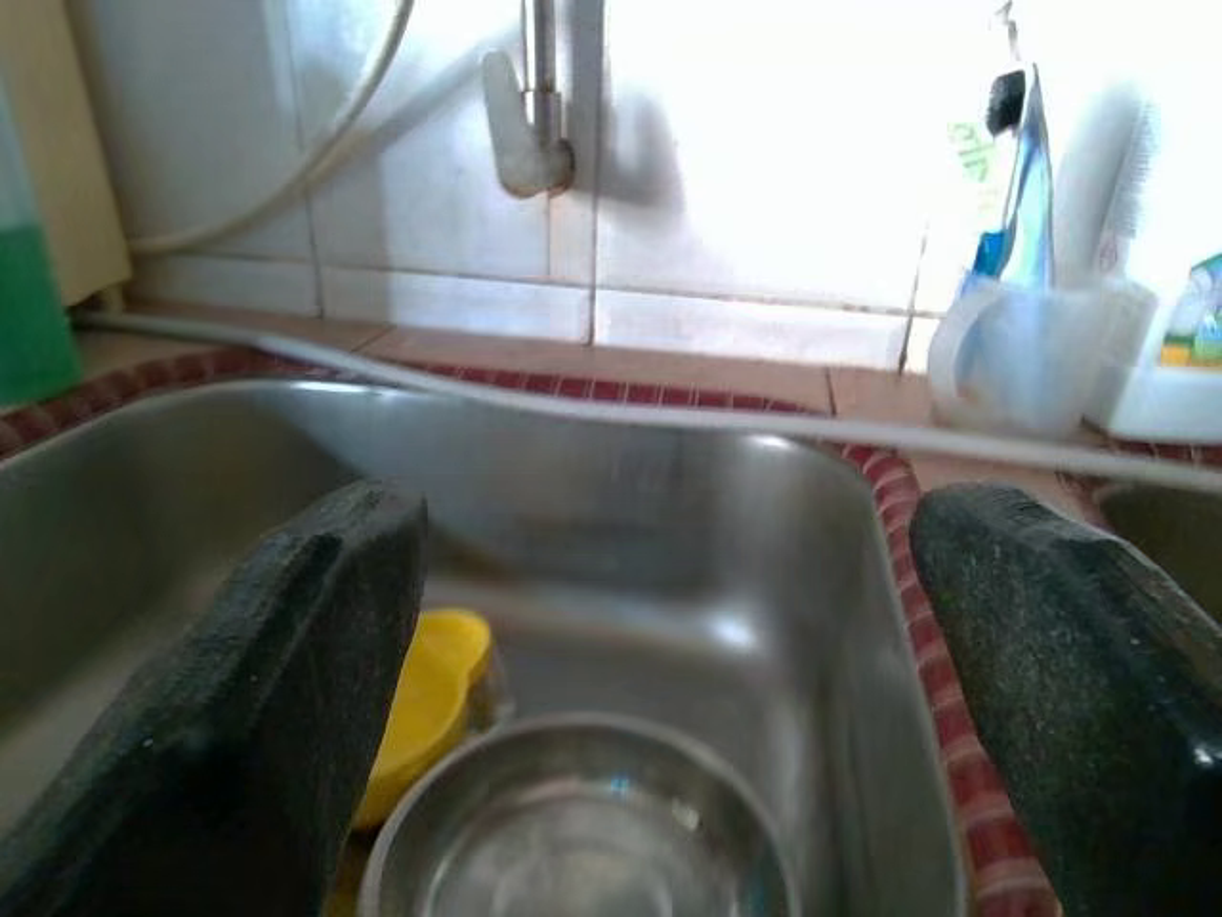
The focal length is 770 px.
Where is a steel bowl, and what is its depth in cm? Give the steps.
Location: (571, 833)
Edges: (394, 815), (764, 815)
Apparent size = 764 − 394 = 370 px
Real size ≈ 15.4 cm
Depth = focal length × real size ÷ apparent size = 770 × 15.4 ÷ 370 = 32.0 cm
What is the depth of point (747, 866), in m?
0.32
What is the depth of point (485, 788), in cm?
33.2
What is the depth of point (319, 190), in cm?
47.6
